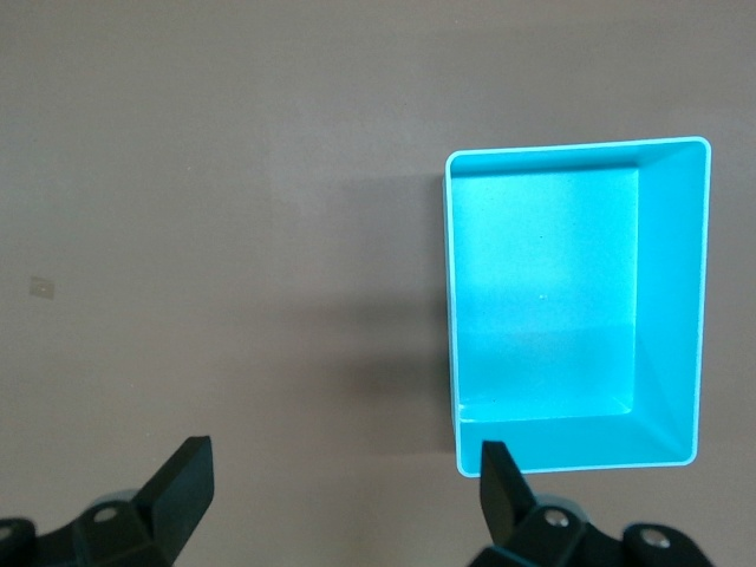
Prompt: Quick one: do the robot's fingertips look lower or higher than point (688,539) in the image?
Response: Higher

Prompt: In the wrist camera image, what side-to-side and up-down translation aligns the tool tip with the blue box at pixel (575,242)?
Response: Right by 0.236 m; up by 0.067 m

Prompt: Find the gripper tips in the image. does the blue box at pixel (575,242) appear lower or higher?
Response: Higher

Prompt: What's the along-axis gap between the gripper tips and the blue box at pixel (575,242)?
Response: Around 0.364 m

